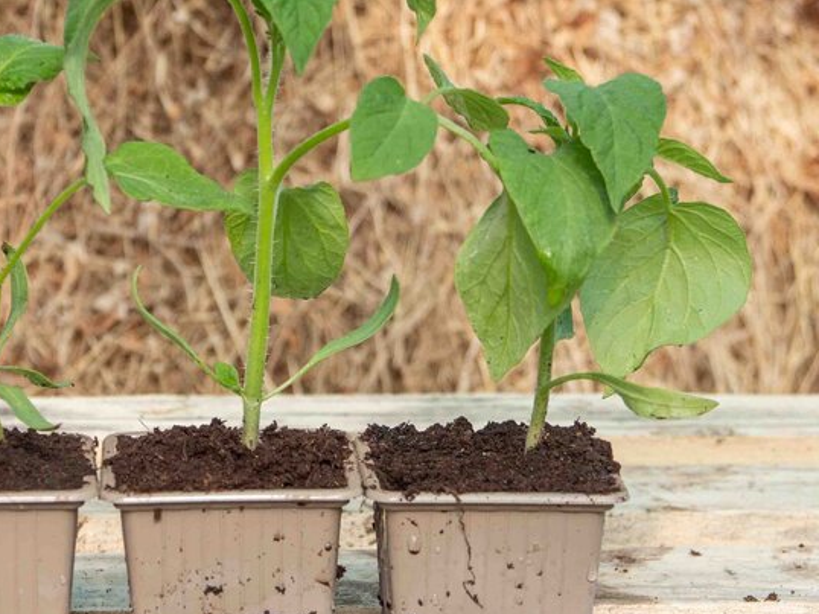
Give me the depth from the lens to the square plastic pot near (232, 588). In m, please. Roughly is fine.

about 0.85 metres

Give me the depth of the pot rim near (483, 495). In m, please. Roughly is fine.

about 0.84 metres

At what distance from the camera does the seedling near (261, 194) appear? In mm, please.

about 862 millimetres

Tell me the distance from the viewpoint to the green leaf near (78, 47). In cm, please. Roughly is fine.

about 81 centimetres

